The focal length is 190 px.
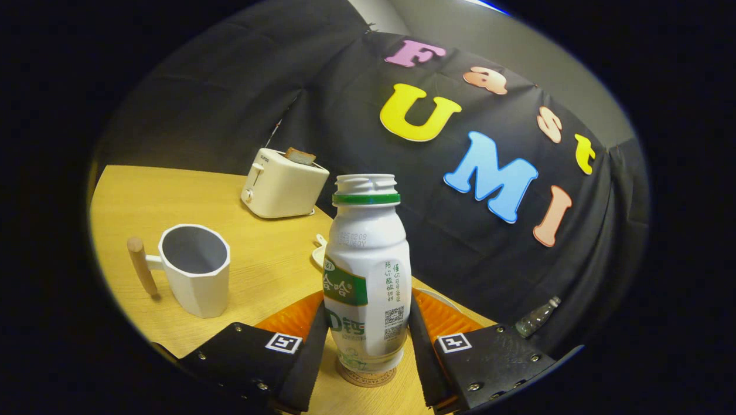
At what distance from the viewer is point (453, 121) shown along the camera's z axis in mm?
718

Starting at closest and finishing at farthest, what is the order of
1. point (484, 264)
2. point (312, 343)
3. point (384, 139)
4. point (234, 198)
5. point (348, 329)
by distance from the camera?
point (312, 343)
point (348, 329)
point (234, 198)
point (484, 264)
point (384, 139)

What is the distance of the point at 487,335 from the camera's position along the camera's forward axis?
57 millimetres

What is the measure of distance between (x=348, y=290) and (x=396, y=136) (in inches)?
33.28

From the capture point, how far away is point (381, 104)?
84.6 cm

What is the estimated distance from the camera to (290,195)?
48.4cm

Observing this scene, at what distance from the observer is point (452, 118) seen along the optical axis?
72.0 centimetres

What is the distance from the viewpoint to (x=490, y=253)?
65.3cm

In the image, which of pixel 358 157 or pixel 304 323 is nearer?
pixel 304 323

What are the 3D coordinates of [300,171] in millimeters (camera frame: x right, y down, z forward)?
(-173, -107, 468)

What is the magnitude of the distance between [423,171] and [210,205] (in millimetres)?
772

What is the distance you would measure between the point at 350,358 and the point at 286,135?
126.0 centimetres

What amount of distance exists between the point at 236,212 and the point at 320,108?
34.66 inches

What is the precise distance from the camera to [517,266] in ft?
1.973

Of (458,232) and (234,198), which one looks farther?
(458,232)

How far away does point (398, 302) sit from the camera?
0.100 meters

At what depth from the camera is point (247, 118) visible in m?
0.874

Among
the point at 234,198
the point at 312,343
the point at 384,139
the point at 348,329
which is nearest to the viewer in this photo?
the point at 312,343

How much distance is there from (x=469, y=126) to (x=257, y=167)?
0.825 metres

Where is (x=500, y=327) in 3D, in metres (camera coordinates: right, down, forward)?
(0.068, 0.069, 0.060)

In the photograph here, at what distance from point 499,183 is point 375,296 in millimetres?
785

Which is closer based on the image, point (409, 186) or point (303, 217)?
point (303, 217)

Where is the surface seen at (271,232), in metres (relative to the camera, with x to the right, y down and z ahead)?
(-0.234, 0.067, 0.417)
